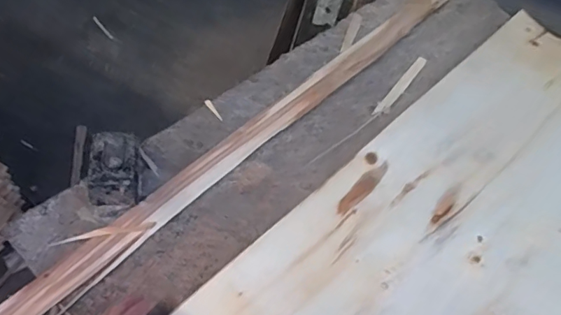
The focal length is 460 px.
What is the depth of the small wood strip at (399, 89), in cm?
95.9
